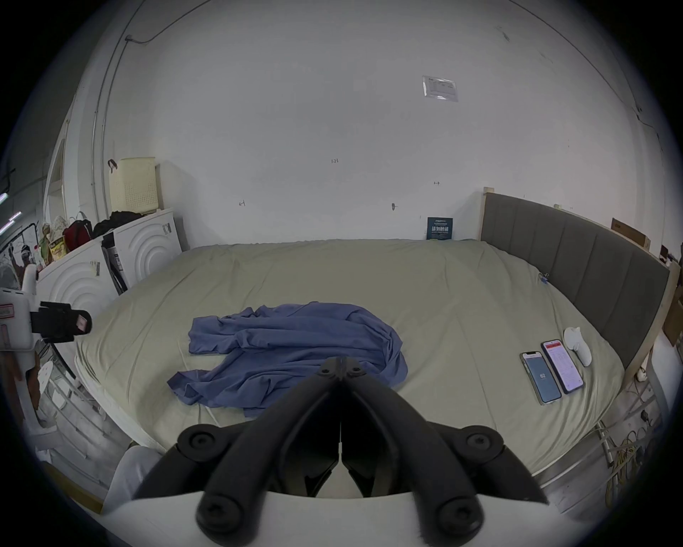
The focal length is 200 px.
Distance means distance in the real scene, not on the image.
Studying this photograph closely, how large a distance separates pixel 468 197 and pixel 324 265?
40.06 inches

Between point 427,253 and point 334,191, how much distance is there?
2.121 feet

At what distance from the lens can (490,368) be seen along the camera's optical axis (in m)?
0.315

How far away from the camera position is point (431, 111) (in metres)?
0.870

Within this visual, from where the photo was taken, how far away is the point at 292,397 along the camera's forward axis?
0.230 feet

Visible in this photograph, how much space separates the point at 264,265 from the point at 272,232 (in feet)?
1.684

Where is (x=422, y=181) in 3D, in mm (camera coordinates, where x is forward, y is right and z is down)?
(1071, 484, -551)

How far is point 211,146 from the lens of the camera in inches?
40.57

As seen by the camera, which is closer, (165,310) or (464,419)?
(464,419)

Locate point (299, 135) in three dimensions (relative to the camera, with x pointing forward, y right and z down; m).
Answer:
(1.005, -0.251, -0.819)

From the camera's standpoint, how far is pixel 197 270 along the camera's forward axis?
83.4 centimetres

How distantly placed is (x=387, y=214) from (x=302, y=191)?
21.13 inches

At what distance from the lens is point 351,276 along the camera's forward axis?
71.3cm

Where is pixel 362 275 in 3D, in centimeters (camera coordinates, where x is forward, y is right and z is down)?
(71.5, 7.3, 0.8)

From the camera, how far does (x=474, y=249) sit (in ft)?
2.895

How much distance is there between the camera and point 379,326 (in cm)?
41.7

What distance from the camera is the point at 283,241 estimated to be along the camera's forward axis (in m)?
1.294

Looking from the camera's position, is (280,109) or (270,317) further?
(280,109)

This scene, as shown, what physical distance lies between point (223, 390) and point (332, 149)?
47.57 inches

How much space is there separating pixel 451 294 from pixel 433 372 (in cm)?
30.2

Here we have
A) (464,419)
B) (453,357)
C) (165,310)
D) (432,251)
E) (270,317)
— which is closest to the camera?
(464,419)

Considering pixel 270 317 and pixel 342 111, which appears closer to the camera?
pixel 270 317

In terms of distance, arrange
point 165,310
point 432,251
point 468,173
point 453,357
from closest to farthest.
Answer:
point 453,357 → point 165,310 → point 432,251 → point 468,173
